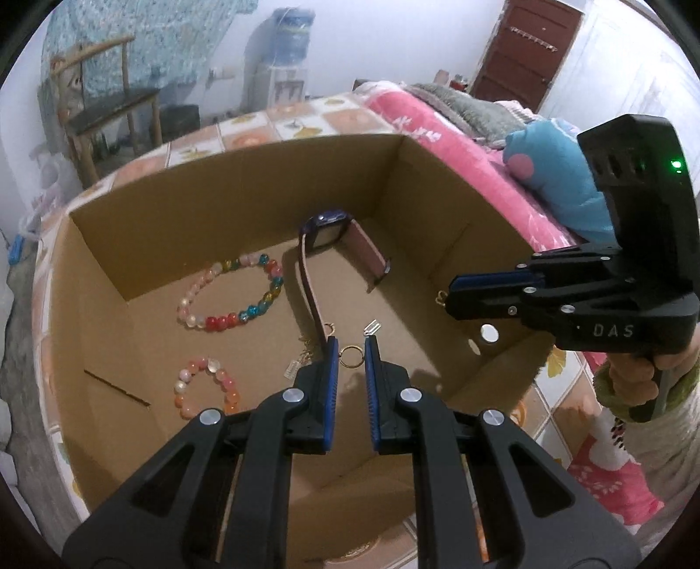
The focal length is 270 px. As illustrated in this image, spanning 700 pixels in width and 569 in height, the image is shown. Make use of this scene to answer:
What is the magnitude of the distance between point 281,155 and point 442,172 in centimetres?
13.6

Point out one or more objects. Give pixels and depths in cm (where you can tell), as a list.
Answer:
- water dispenser (280,66)
- small gold ring (351,356)
- blue cushion (551,175): 36.6 cm
- pink bead bracelet (228,391)
- open cardboard box (219,210): 18.6 cm
- pink-strapped watch (326,228): 23.8 cm

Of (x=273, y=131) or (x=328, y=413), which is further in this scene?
(x=273, y=131)

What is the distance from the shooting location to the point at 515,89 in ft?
5.797

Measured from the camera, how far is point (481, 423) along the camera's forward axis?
0.063 meters

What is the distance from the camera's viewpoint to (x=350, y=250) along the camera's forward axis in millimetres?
272

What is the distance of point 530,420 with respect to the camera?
0.666 ft

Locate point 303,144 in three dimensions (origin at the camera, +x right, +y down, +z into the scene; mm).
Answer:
(-37, -103, 186)

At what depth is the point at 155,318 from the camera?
0.184 m

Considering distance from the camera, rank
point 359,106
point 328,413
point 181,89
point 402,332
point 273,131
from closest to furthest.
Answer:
point 328,413, point 402,332, point 273,131, point 359,106, point 181,89

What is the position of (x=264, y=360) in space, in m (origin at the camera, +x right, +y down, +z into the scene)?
(-0.067, 0.062, 0.191)

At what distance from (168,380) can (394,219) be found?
0.885ft

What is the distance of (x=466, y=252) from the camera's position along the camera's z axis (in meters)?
0.224

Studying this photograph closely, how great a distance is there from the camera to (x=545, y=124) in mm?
351

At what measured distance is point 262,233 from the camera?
0.233 m

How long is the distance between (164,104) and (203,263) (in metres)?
1.567

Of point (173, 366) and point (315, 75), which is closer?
point (173, 366)

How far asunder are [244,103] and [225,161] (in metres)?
1.733
